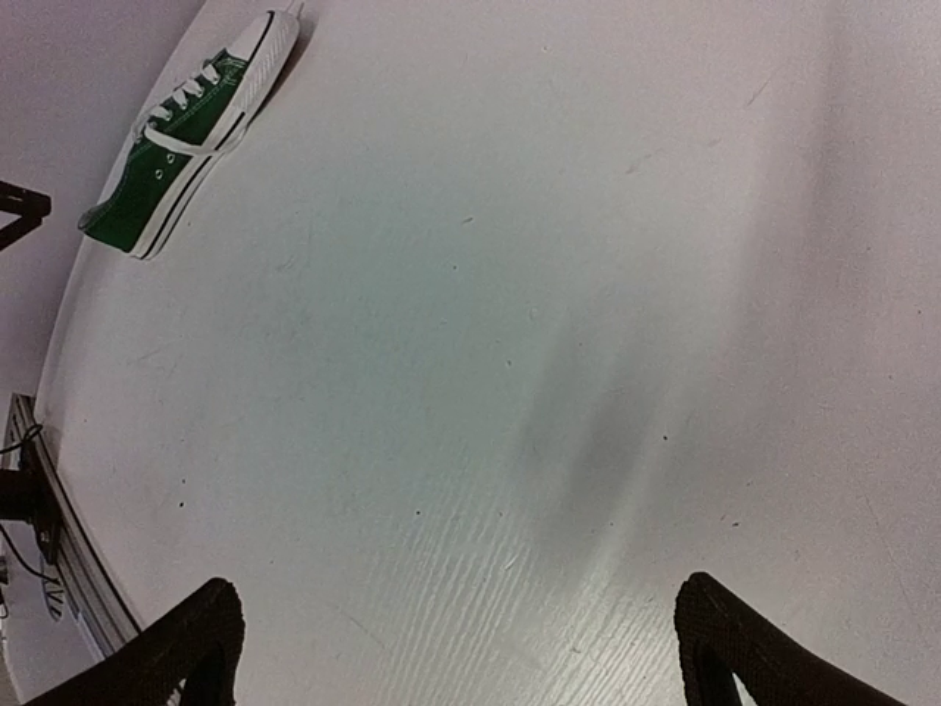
| depth of the shoe | 34.8 centimetres |
| the shoe sideways distance from gripper | 22.8 centimetres left |
| EE vertical move in image to aim at the shoe | up |
